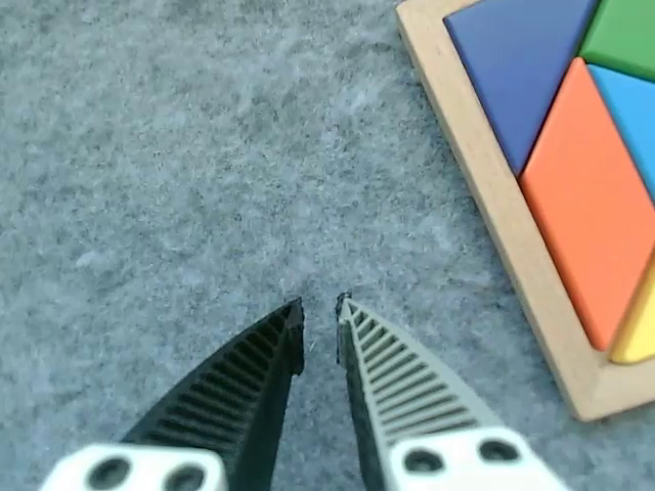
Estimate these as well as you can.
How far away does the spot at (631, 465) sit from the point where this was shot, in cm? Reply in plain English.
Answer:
The range from the camera to the spot at (631, 465) is 11.8 cm.
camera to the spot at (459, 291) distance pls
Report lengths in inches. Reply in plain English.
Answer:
The z-distance from the camera to the spot at (459, 291) is 5.0 in.
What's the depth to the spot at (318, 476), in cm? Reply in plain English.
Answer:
In this image, the depth of the spot at (318, 476) is roughly 13.1 cm.
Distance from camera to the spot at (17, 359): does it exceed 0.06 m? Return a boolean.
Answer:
true
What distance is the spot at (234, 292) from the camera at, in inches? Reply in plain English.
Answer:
The camera is separated from the spot at (234, 292) by 5.5 in.
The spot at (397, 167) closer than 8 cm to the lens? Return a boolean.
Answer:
false
